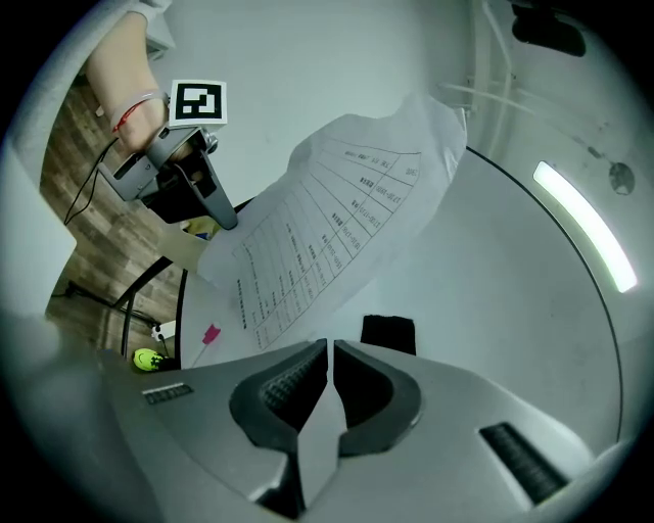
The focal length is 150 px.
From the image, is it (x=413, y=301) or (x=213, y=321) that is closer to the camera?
(x=413, y=301)

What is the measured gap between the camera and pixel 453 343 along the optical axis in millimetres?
130

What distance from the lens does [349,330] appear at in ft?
0.533

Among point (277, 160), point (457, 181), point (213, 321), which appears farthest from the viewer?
point (277, 160)

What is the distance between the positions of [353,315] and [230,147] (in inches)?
64.60

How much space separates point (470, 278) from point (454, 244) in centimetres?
5.4

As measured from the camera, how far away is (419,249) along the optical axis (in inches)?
7.60

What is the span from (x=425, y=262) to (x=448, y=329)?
0.087m

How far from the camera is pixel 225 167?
1139 millimetres

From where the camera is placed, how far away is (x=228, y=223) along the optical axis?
0.181 meters

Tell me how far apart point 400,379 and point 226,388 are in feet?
0.243

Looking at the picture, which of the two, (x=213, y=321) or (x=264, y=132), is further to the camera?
(x=264, y=132)

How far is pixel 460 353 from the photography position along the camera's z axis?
0.401ft

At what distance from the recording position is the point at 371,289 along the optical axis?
18.1 cm

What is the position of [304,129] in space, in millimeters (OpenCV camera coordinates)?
(-229, -1181, 1102)

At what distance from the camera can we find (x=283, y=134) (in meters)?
1.091

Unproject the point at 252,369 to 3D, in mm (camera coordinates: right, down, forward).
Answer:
(-39, 53, 64)
